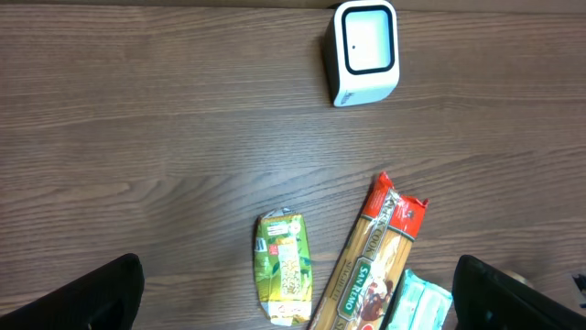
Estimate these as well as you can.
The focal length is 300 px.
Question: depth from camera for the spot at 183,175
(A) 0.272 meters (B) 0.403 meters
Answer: B

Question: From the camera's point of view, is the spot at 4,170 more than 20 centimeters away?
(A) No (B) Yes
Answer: B

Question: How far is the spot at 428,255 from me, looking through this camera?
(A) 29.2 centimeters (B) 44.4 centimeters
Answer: B

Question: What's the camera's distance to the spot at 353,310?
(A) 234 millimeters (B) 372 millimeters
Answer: B

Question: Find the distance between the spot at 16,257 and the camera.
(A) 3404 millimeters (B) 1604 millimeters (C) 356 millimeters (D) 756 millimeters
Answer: C

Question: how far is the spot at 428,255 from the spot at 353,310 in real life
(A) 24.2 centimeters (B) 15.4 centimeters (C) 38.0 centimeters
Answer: B

